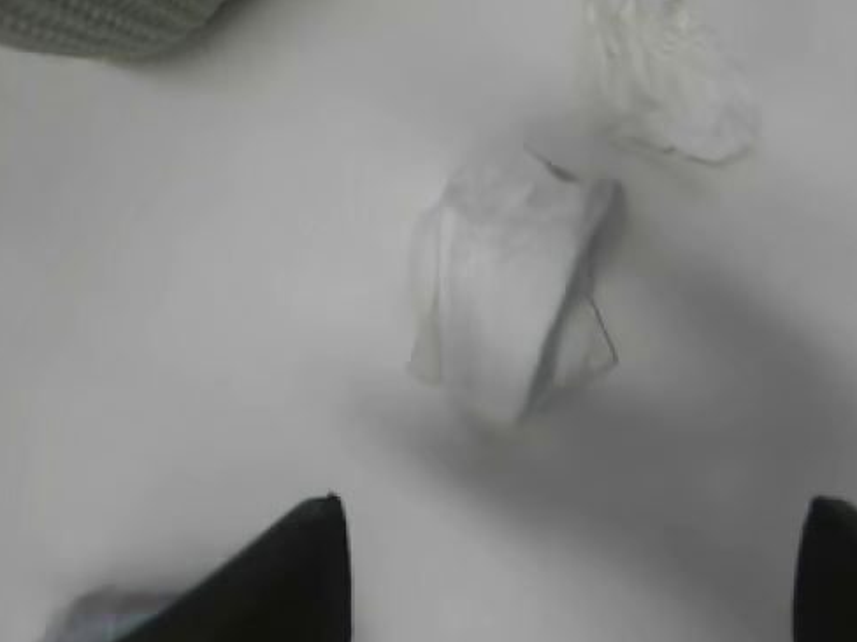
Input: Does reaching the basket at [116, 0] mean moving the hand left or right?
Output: I'm going with left.
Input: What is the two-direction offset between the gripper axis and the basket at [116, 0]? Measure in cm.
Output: Move 10.0 centimetres left and 7.2 centimetres up.
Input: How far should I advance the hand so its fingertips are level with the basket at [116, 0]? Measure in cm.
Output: 10.7 centimetres forward.
